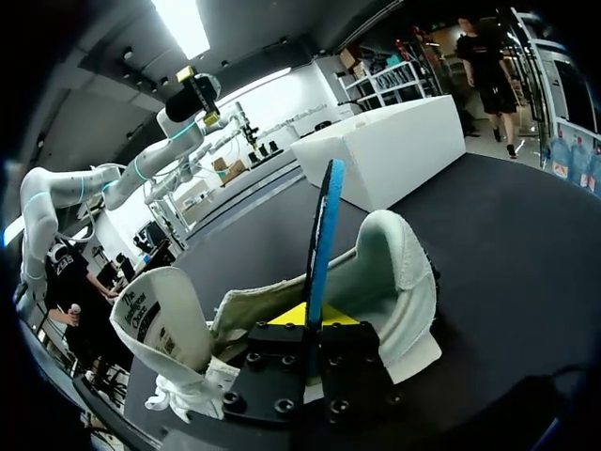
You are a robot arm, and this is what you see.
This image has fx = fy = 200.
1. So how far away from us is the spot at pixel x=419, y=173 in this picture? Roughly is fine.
Roughly 12 inches from the viewpoint.
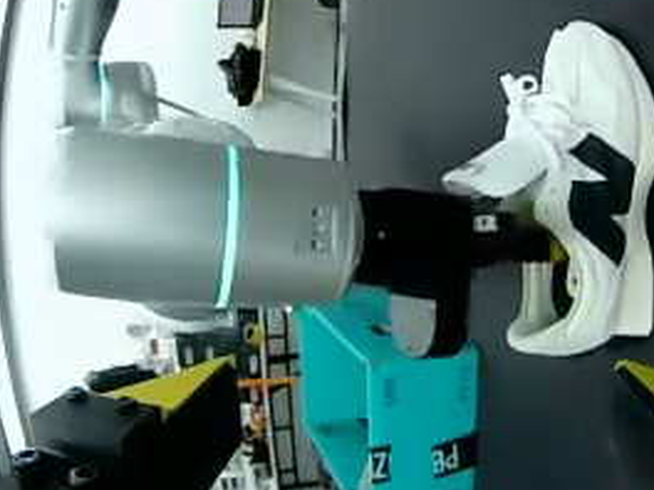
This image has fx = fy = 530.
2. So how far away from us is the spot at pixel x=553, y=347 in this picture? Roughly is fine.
Roughly 15 inches from the viewpoint.
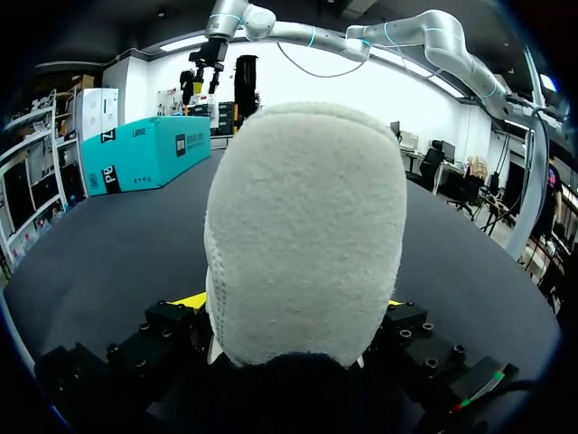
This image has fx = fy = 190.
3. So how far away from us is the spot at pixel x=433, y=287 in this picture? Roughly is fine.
Roughly 5 inches from the viewpoint.
